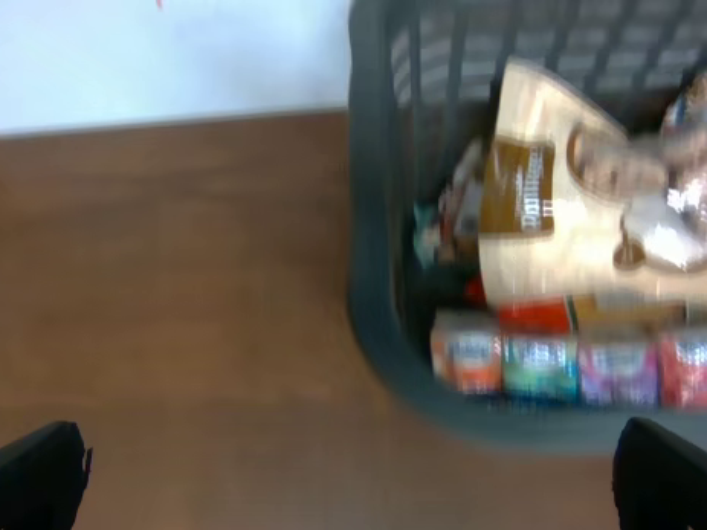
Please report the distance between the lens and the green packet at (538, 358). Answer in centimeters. approx. 36cm
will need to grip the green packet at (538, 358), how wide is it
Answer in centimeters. approx. 5cm
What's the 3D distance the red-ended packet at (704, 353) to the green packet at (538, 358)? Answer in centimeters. approx. 11cm
